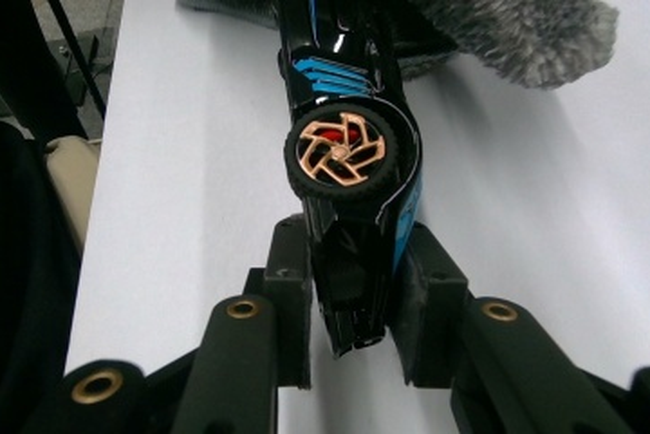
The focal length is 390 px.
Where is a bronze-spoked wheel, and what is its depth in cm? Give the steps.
Location: (342, 149)
Endpoints: (286, 151), (396, 151)
Apparent size = 396 - 286 = 110 px
Actual size ≈ 2.0 cm
Depth = focal length × actual size / apparent size = 390 × 2.0 / 110 = 7.1 cm
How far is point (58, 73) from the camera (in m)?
0.41
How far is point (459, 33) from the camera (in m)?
0.09
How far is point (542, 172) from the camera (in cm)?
14.6
